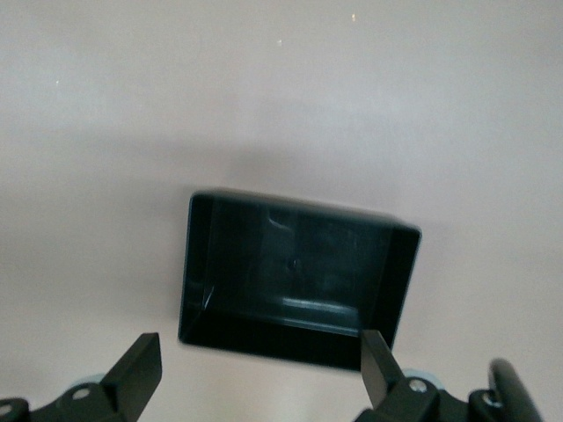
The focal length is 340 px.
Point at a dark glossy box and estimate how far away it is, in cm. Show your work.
Pixel: (286, 277)
Endpoints: (186, 263), (403, 298)
Span in pixels = √((403 − 186)² + (298 − 263)²) = 220 px
Physical span ≈ 34.0 cm
Depth = focal length × physical span / span in pixels = 340 × 34.0 / 220 = 52.5 cm
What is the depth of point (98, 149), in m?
0.56
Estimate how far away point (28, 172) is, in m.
0.57
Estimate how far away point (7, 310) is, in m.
0.63
